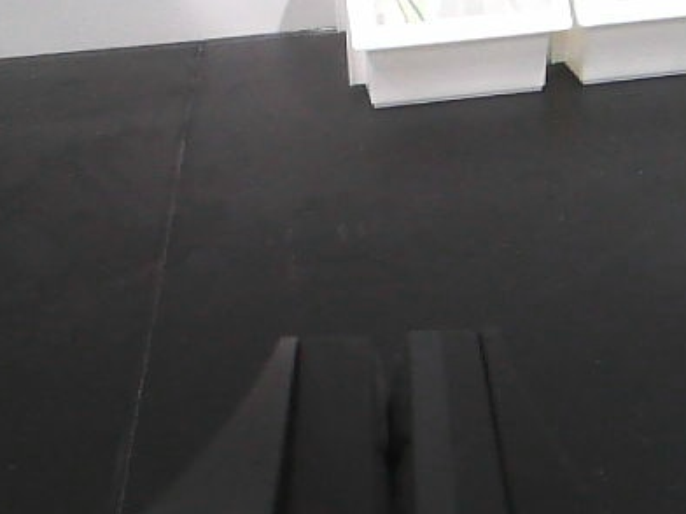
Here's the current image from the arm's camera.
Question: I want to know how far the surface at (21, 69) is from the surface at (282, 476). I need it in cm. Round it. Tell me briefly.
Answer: It comes to 75 cm.

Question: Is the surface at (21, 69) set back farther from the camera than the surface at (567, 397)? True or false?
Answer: True.

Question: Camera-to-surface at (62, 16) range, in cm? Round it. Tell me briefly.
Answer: Estimated at 77 cm.

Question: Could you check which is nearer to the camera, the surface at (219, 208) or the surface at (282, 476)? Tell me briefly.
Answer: Going with the surface at (282, 476).

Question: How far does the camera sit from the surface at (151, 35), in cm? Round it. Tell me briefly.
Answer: The surface at (151, 35) sits about 79 cm away.

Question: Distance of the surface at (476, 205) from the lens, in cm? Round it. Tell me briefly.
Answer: About 49 cm from the camera.

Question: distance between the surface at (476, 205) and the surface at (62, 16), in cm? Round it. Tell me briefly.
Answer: Just about 47 cm.

